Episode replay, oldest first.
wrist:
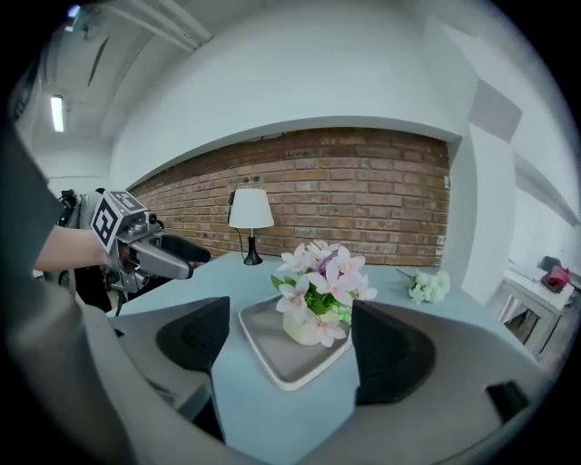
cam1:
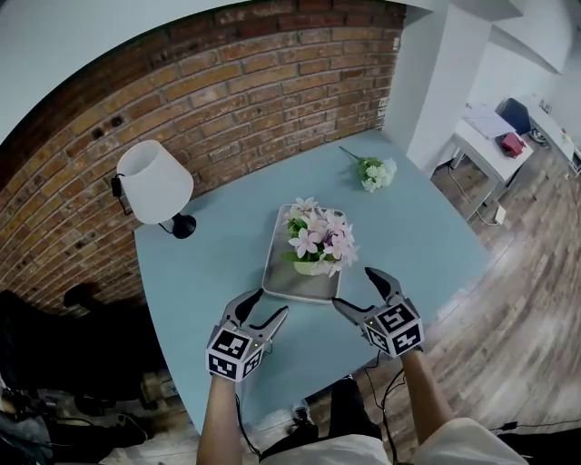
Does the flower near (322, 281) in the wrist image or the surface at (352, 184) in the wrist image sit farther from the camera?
The surface at (352, 184) in the wrist image.
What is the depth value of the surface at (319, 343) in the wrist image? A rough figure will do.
23 cm.
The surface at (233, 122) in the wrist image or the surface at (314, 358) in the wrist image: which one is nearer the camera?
The surface at (314, 358) in the wrist image.
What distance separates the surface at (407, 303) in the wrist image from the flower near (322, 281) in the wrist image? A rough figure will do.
37 cm.
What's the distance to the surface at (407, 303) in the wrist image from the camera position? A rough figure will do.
32 cm.
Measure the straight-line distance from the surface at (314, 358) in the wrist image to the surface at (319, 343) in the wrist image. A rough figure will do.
4 cm.
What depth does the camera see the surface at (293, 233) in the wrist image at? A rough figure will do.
70 cm.
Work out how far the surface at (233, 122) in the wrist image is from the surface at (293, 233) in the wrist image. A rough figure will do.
64 cm.
